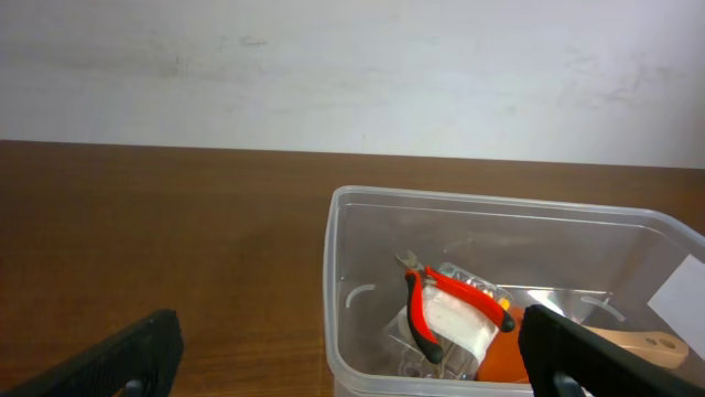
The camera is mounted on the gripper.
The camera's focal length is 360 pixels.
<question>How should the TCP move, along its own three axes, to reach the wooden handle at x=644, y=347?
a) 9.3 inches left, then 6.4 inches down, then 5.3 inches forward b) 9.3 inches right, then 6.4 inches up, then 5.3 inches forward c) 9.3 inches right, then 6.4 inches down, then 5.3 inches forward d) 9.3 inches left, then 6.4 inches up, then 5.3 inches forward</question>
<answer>c</answer>
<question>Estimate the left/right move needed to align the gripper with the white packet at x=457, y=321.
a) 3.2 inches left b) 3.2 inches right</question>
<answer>b</answer>
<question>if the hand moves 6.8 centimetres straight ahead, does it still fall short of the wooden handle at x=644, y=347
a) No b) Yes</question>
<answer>b</answer>
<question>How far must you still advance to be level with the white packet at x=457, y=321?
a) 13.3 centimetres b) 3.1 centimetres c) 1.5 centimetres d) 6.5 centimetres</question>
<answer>a</answer>
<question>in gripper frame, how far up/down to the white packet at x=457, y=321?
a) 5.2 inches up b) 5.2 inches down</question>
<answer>b</answer>
